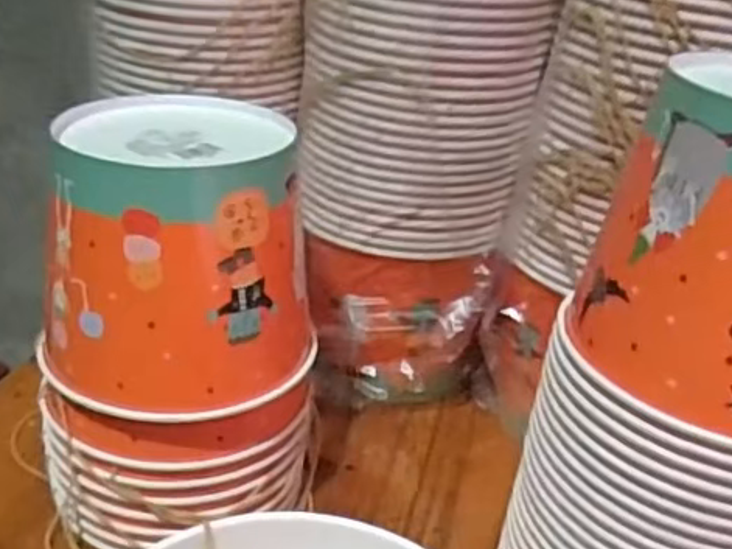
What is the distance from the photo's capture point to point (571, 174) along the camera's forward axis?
55.6 centimetres

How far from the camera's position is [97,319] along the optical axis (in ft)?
1.437

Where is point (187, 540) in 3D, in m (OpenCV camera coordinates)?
(-0.073, 0.109, 0.350)

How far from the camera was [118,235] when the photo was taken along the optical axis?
0.424m

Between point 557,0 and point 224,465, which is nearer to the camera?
point 224,465

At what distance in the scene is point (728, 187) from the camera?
35.4cm

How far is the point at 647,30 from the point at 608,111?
5.0 cm

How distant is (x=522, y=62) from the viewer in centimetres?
56.5

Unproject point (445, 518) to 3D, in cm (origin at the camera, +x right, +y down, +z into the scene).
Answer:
(5.1, 15.9, 57.0)

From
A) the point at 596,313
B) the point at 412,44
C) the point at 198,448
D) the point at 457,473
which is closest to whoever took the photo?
the point at 596,313

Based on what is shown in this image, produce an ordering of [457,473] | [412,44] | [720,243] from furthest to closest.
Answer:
[457,473] → [412,44] → [720,243]

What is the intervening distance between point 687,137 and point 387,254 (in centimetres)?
27.0

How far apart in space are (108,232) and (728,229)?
10.99 inches

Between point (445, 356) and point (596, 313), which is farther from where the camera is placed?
point (445, 356)

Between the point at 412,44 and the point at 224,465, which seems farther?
the point at 412,44

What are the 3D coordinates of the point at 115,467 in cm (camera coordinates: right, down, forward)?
(-14.0, 10.7, 47.7)

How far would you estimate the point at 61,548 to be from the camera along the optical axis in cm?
49.6

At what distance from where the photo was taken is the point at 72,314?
0.451 metres

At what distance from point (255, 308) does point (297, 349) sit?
5.4 cm

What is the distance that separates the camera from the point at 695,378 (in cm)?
37.4

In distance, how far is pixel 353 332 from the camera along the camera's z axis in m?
0.643

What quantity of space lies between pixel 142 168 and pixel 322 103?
0.177 m

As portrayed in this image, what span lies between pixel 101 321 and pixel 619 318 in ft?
0.825
